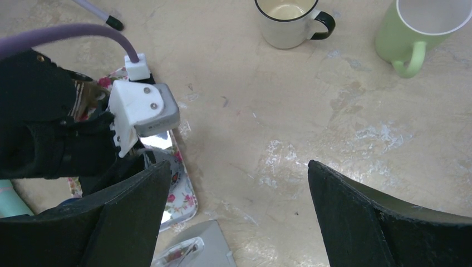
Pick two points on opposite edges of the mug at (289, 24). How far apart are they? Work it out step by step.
Physical span: about 10.4 cm
Edges: (260, 24), (335, 24)
Span in pixels = 335 - 260 = 75 px
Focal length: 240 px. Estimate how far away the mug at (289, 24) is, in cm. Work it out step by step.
Depth = focal length * physical span / span in pixels = 240 * 10.4 / 75 = 33.3 cm
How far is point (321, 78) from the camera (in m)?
0.386
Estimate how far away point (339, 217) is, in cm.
10.2
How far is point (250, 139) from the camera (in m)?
0.393
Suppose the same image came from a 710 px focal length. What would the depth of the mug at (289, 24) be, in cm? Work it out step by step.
Depth = focal length * physical span / span in pixels = 710 * 10.4 / 75 = 98.5 cm
